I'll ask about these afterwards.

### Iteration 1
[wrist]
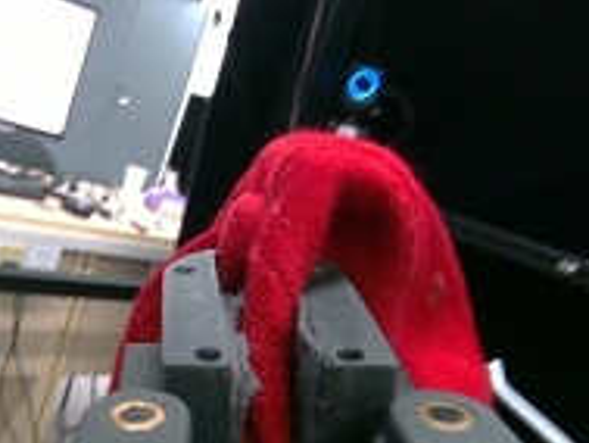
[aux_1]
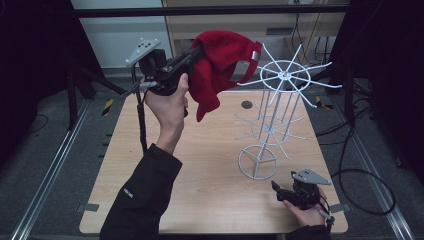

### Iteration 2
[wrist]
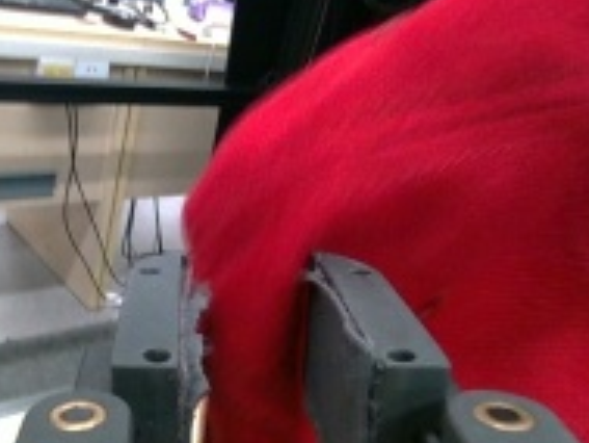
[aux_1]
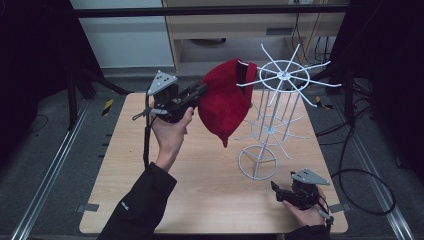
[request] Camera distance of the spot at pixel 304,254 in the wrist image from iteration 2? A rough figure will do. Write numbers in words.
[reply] eleven centimetres
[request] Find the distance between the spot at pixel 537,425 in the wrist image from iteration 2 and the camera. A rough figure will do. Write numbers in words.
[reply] seven centimetres
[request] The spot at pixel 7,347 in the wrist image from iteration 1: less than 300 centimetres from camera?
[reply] yes
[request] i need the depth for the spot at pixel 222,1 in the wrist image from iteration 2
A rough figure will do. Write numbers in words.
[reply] one hundred ninety-six centimetres
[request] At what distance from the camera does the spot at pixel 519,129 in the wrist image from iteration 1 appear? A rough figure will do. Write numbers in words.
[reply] one hundred twenty-three centimetres
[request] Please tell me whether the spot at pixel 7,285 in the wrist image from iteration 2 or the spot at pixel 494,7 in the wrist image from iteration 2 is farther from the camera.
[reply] the spot at pixel 7,285 in the wrist image from iteration 2
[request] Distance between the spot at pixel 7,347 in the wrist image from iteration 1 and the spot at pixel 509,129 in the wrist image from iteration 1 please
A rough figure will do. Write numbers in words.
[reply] one hundred thirteen centimetres
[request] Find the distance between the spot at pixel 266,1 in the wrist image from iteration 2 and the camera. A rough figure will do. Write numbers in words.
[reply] one hundred thirty-one centimetres
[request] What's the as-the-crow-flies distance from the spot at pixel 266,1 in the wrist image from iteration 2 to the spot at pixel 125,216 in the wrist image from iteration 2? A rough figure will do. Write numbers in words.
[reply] sixty-five centimetres
